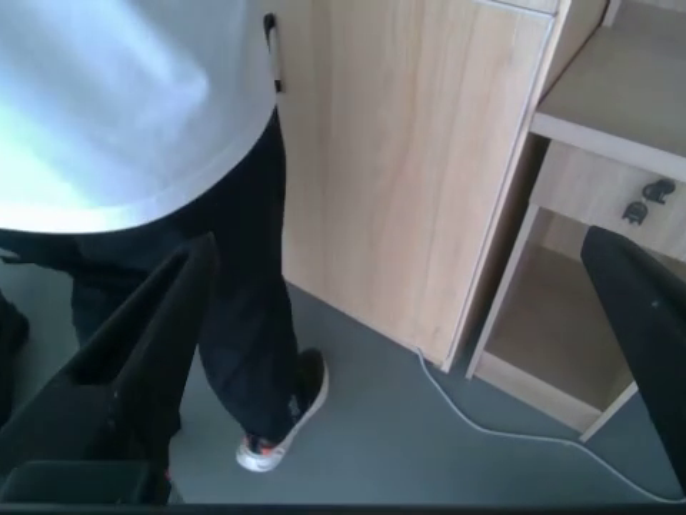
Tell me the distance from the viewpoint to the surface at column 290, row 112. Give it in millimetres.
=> Approximately 824 mm.
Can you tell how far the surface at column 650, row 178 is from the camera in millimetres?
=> Approximately 578 mm.
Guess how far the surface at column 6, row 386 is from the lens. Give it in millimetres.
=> Approximately 1029 mm.
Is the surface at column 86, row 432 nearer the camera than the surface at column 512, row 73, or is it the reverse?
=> The surface at column 86, row 432.
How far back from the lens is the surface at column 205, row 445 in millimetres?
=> Approximately 982 mm.
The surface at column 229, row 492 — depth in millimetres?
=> Approximately 926 mm.
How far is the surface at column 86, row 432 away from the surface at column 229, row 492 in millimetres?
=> Approximately 973 mm.
